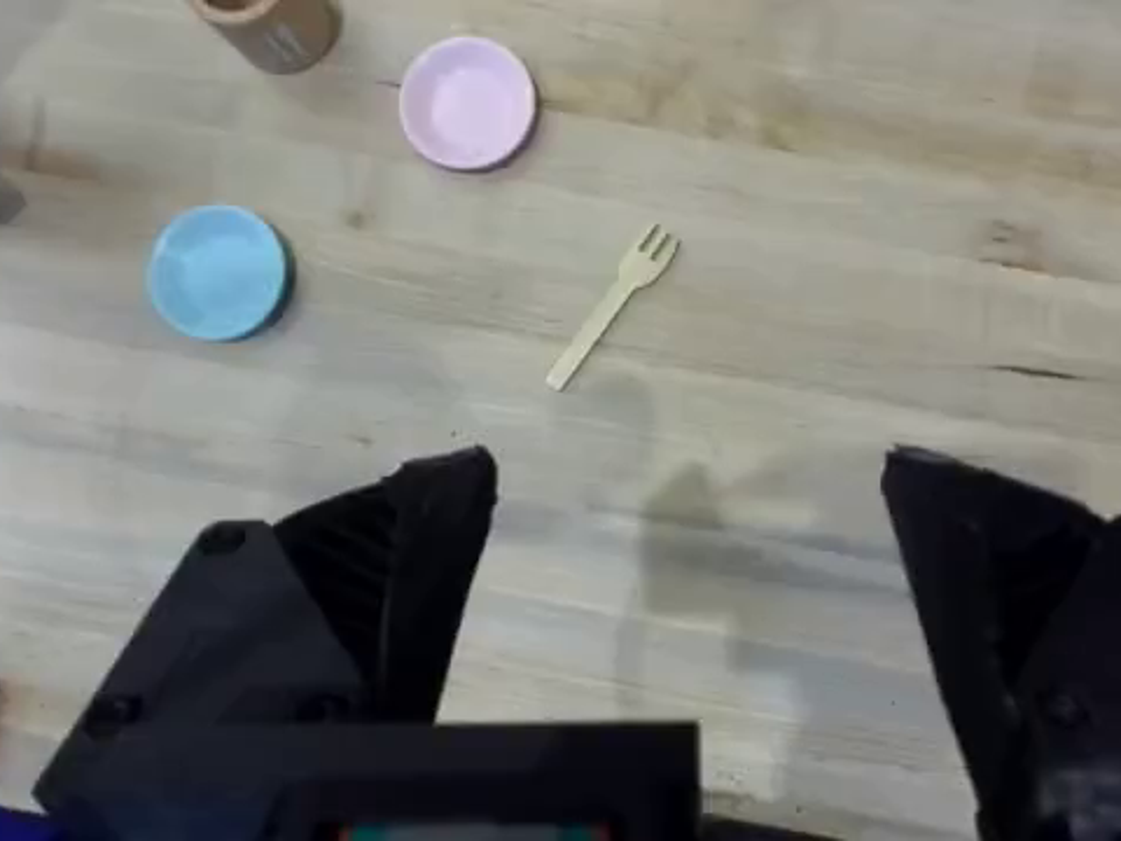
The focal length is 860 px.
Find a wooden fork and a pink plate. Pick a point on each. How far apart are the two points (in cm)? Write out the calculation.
Wooden fork: at (645, 260), depth ~ 49.0 cm
Pink plate: at (470, 85), depth ~ 50.1 cm
Difference in the image plane ~ 14.7 cm
Depth difference = 50.1 - 49.0 = 1.1 cm
Distance = sqrt(difference in the image plane**2 + depth difference**2) = sqrt(14.7**2 + 1.1**2) = 14.7 cm
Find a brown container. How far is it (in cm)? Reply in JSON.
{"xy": [272, 43], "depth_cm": 47.6}
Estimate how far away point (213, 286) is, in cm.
49.7
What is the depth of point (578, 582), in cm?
48.3
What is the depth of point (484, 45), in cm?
49.6
